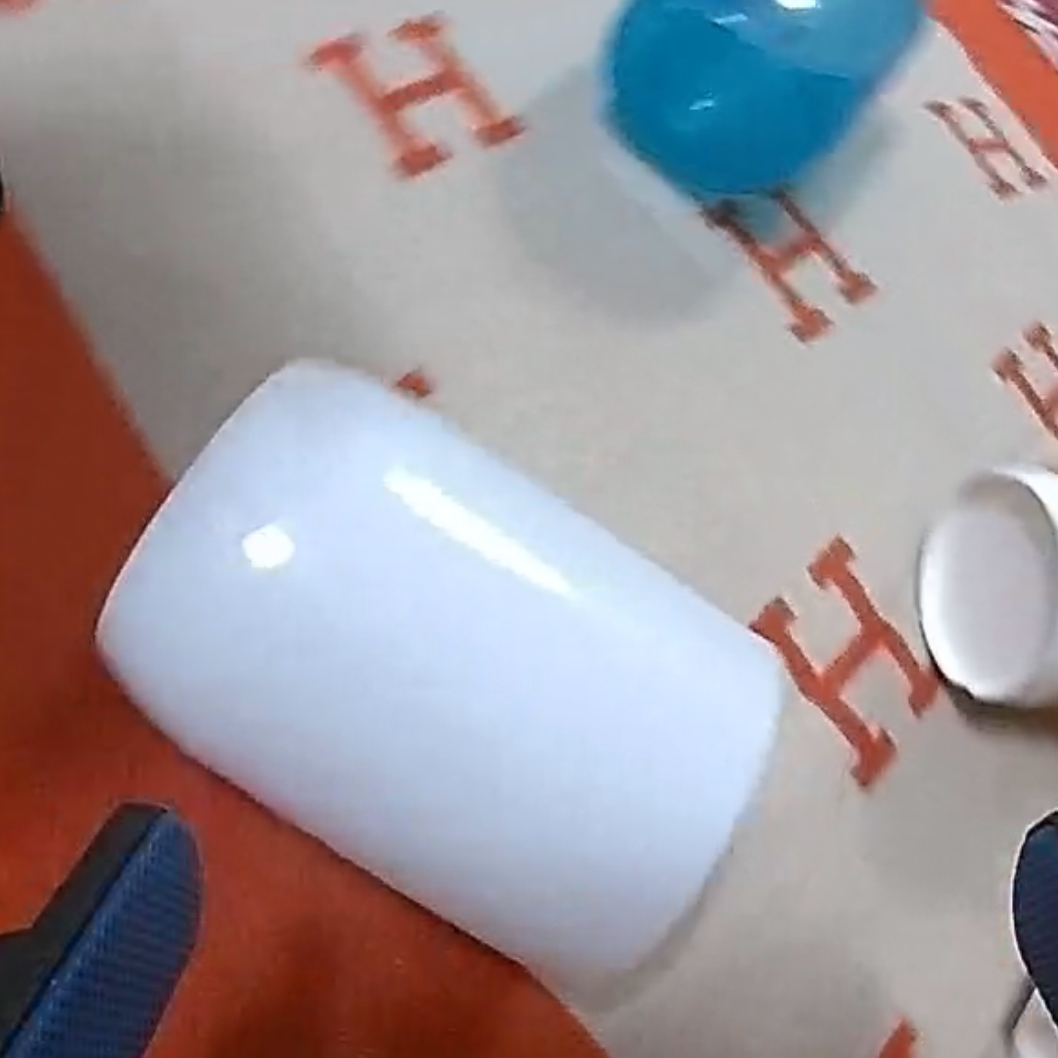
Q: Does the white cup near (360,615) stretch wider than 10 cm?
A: No
